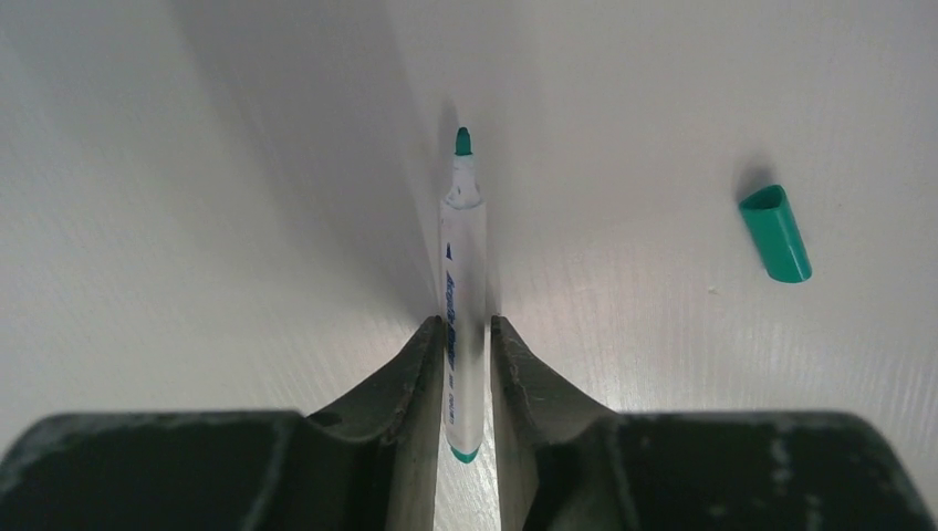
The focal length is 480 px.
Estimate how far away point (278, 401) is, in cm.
15.7
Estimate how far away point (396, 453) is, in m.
0.048
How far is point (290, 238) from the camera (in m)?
0.133
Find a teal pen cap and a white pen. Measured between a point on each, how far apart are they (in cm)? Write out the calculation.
Teal pen cap: at (774, 233), depth ≈ 13.8 cm
White pen: at (464, 254), depth ≈ 13.2 cm
Difference across the image ≈ 9.1 cm
Depth difference = 13.8 - 13.2 = 0.6 cm
Straight-line distance = √(difference across the image² + depth difference²) = √(9.1² + 0.6²) = 9.1 cm
